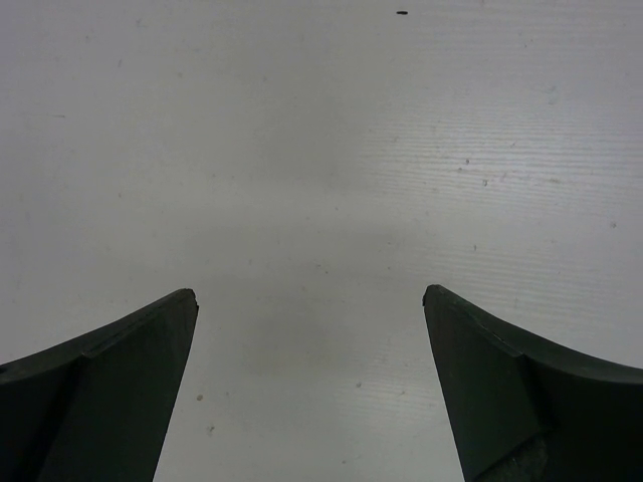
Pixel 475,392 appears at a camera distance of 10.0 cm.
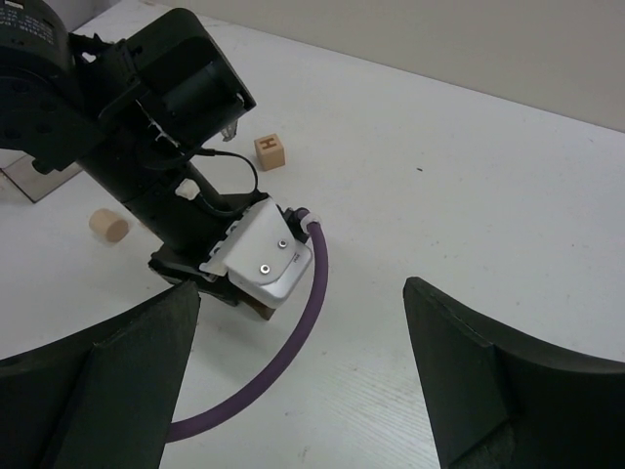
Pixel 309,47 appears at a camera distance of 64.4 cm.
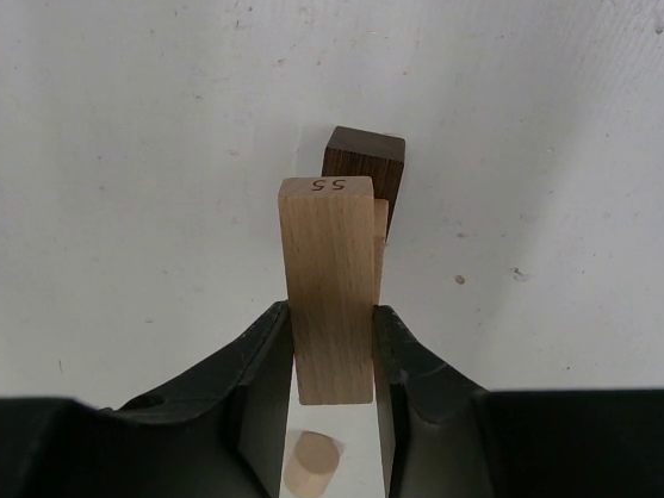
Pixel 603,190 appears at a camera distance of 19.1 cm.
